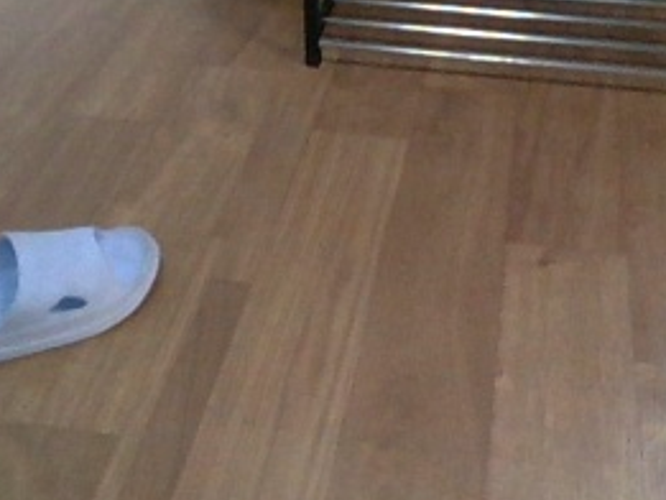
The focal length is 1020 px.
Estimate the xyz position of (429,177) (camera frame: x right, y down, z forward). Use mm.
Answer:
(96, -73, 1007)

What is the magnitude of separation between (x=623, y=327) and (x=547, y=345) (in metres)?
0.07

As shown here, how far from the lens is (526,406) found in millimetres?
775

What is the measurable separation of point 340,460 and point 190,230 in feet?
0.96

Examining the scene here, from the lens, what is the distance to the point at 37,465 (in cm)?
73.6

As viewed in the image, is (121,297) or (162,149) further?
(162,149)

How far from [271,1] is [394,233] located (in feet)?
1.75

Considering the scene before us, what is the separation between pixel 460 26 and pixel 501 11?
6.9 centimetres

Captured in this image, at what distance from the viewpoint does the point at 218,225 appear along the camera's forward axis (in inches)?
37.25

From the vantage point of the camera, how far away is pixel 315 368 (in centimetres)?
80.9

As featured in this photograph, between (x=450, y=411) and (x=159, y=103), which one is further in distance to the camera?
(x=159, y=103)

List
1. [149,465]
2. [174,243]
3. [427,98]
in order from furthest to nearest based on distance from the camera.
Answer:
[427,98] > [174,243] > [149,465]

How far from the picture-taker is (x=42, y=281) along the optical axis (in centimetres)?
83.3

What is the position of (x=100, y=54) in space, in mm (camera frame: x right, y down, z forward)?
(-282, -237, 1212)

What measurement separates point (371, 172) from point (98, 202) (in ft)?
0.88

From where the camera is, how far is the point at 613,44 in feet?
4.02

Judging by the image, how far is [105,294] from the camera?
2.777ft

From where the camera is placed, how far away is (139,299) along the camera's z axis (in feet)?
2.81

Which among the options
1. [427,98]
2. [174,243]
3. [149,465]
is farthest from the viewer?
[427,98]

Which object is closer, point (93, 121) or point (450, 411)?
point (450, 411)

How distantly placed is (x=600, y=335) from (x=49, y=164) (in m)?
0.56

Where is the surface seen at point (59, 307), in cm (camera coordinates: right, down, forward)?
(-22.2, 4.6, 83.1)

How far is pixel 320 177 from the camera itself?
1.01 metres
